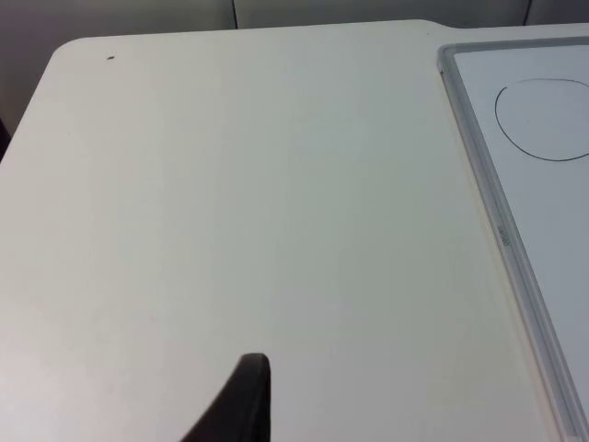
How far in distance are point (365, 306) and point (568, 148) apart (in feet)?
0.88

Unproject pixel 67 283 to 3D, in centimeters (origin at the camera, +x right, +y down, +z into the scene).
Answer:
(-19.5, 4.4, 48.3)

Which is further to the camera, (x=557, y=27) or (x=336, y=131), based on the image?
(x=557, y=27)

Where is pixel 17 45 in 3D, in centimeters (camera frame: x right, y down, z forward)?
(-40.6, -27.0, 82.8)

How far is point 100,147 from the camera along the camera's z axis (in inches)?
23.58

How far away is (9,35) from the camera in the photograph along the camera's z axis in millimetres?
816

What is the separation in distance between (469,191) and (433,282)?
112mm

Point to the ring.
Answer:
(545,121)

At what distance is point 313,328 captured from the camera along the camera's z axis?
44.1cm

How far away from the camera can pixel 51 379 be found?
0.42 metres

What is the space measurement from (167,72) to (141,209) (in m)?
0.23

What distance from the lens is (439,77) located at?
2.126 ft

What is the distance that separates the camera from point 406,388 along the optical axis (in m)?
0.40

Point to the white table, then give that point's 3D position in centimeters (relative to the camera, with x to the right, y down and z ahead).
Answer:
[238,203], at (-5.6, -2.7, 53.5)

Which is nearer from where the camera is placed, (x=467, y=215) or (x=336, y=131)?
(x=467, y=215)

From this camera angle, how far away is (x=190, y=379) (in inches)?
16.43

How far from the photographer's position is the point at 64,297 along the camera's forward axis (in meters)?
0.47

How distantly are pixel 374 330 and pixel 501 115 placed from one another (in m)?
0.29

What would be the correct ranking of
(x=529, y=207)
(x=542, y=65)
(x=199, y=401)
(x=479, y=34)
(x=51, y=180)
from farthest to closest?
1. (x=479, y=34)
2. (x=542, y=65)
3. (x=51, y=180)
4. (x=529, y=207)
5. (x=199, y=401)
